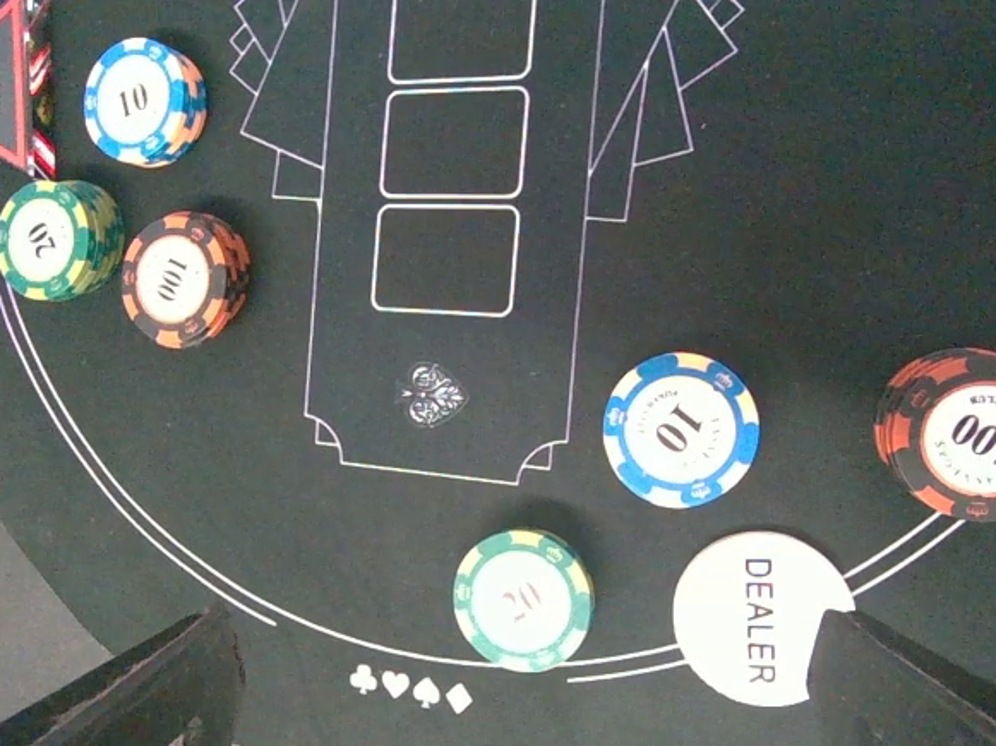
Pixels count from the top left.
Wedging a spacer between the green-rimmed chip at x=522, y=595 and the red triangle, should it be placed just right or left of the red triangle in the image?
Right

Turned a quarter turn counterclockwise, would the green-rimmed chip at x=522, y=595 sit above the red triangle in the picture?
Yes

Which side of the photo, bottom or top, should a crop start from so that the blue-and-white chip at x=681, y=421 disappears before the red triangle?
Bottom

